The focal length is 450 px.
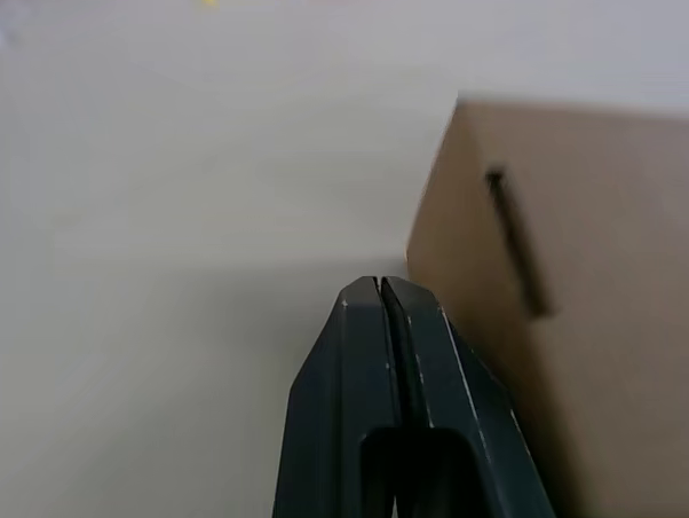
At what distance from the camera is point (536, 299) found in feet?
0.220

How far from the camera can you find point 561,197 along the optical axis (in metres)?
0.078

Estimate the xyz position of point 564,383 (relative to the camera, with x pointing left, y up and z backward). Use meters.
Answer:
(-0.030, -0.017, -0.061)

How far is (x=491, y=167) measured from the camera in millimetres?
79

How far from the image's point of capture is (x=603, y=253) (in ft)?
0.243

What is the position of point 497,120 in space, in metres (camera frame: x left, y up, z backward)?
(-0.029, 0.026, -0.085)

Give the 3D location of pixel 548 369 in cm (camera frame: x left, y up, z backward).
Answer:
(-2.8, -1.5, -6.2)

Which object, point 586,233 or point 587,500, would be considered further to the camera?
point 586,233

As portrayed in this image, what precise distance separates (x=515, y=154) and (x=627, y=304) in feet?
0.103

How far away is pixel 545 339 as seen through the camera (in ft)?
0.210

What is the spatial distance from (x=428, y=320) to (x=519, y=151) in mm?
36

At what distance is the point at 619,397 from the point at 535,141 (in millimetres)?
47

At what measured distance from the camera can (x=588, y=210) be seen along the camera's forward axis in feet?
0.256

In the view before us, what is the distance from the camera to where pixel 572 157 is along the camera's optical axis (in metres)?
0.084

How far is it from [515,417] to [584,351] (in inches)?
0.55

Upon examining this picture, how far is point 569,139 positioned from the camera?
86 millimetres

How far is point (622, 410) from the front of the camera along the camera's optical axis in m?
0.059
